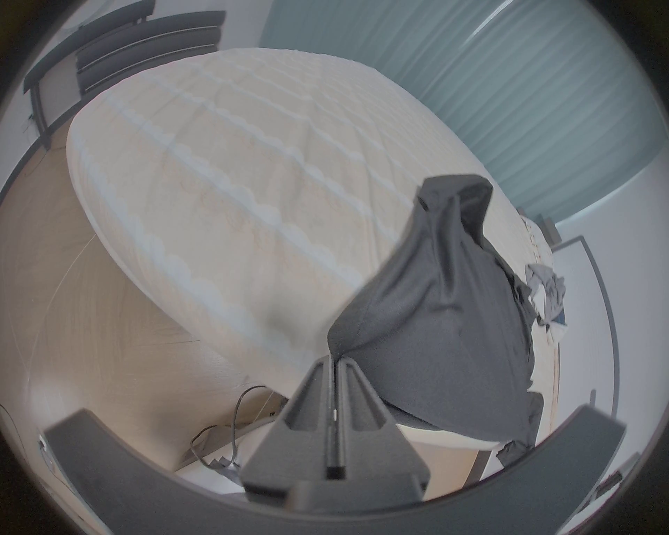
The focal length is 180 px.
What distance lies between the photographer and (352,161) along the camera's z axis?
0.21 meters

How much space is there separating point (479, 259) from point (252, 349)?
0.35 metres

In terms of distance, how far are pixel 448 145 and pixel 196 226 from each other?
0.83 meters

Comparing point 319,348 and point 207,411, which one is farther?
point 207,411

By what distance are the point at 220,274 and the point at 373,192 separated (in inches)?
7.22

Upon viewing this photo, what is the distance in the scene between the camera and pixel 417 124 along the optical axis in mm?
452

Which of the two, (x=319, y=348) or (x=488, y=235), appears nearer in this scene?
(x=319, y=348)

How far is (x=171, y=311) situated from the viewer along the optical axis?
0.358 ft

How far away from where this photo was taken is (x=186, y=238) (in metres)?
0.11

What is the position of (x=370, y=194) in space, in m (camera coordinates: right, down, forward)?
(0.043, -0.085, 0.201)

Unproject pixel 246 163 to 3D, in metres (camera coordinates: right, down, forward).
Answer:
(-0.081, -0.096, 0.144)

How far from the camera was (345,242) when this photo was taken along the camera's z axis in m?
0.16

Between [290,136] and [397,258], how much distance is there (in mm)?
181

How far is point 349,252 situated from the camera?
0.16 metres

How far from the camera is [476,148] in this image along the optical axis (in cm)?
103.8

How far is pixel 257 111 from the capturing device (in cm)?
17.4

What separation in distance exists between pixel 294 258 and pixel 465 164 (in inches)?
30.40

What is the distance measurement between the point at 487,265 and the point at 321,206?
1.052ft

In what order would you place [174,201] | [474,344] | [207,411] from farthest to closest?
[207,411] → [474,344] → [174,201]

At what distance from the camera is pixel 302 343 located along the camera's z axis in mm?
121

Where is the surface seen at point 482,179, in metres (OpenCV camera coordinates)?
(0.220, -0.130, 0.204)

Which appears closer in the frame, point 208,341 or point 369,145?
point 208,341

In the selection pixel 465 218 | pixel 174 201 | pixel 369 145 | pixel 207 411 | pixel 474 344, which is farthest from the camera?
pixel 207 411
